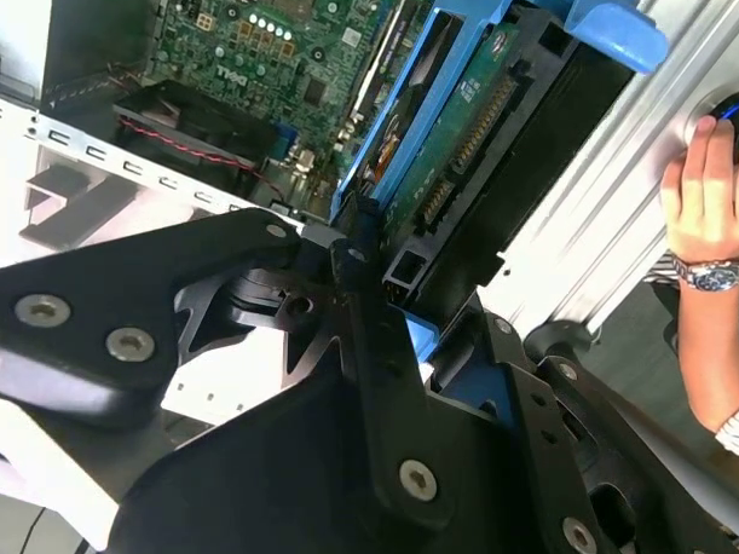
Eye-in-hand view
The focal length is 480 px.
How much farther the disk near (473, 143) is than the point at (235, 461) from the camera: 0.05 m.
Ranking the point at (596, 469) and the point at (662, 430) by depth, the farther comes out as the point at (662, 430).
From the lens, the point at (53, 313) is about 0.07 m away.
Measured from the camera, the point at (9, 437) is 0.06 m away.
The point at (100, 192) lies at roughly 0.44 m from the camera.
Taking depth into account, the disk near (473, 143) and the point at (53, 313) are 0.09 m apart.
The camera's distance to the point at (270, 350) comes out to 0.58 m.
